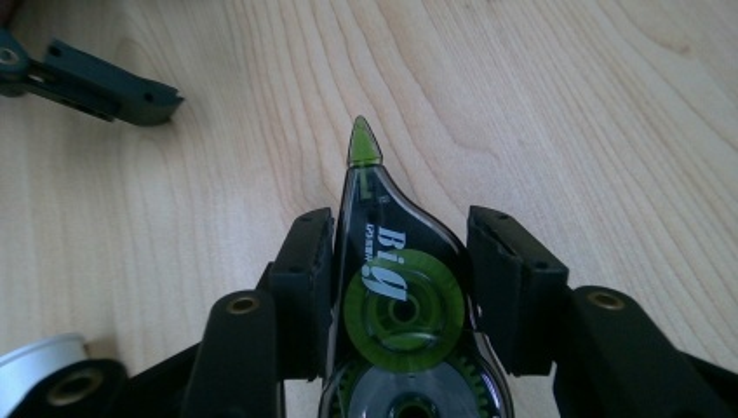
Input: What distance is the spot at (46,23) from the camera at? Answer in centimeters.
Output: about 17.0 cm
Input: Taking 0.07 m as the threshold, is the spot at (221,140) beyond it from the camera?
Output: yep
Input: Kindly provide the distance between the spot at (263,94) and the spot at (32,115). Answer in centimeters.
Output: about 9.6 cm
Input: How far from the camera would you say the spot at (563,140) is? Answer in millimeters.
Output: about 148 mm
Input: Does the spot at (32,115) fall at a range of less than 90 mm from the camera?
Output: nope
